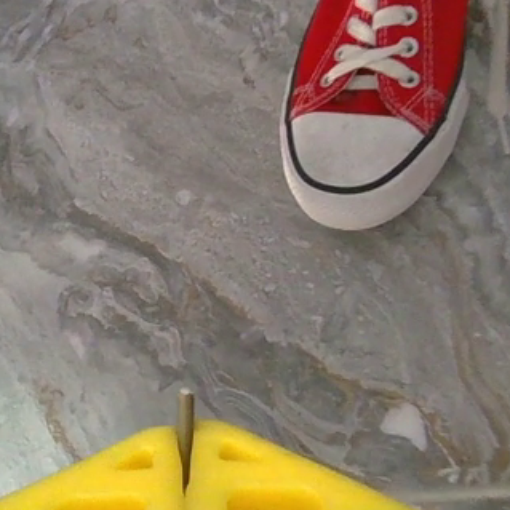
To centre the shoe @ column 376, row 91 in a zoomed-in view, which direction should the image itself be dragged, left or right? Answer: left
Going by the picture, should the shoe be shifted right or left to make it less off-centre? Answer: left
